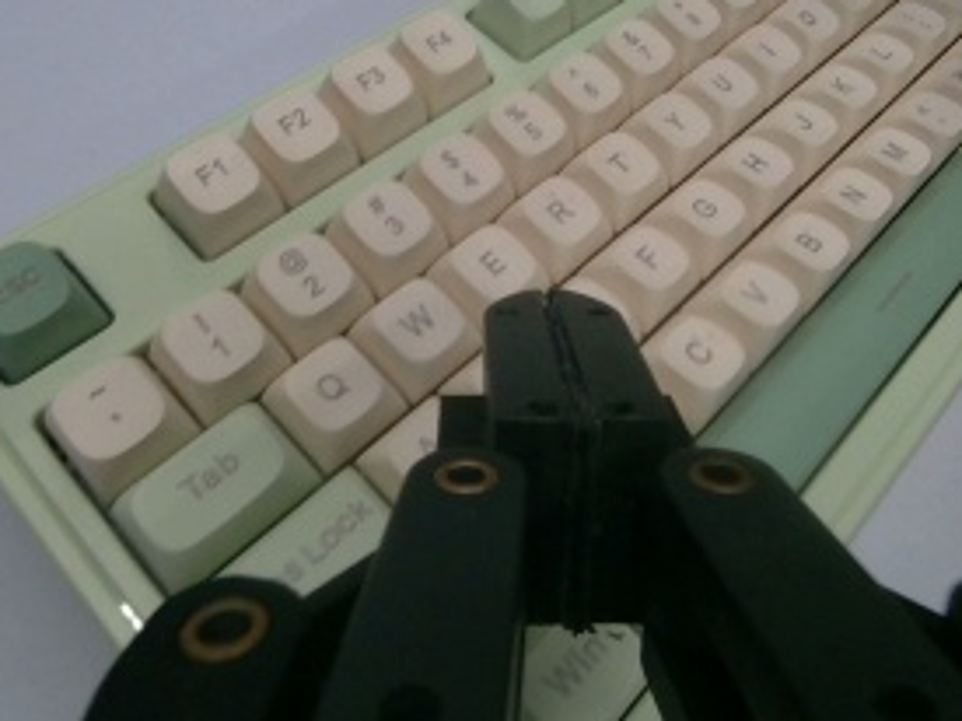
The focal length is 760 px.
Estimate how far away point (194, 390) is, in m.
0.120
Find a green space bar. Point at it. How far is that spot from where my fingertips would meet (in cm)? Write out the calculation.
Where the fingertips would meet: pixel (534, 355), depth: about 11.2 cm
Green space bar: pixel (792, 411), depth: about 13.2 cm
Forward = object depth - fingertip depth = 13.2 - 11.2 = 2.0 cm
Right of the fingertips: about 4.7 cm
Down from the fingertips: about 1.1 cm
Straight-line distance = sqrt(forward^2 + right^2 + down^2) = sqrt(2.0^2 + 4.7^2 + 1.1^2) = 5.2 cm
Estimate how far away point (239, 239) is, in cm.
14.0
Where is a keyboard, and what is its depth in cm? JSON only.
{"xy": [760, 117], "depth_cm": 17.7}
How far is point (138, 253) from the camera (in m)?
0.138
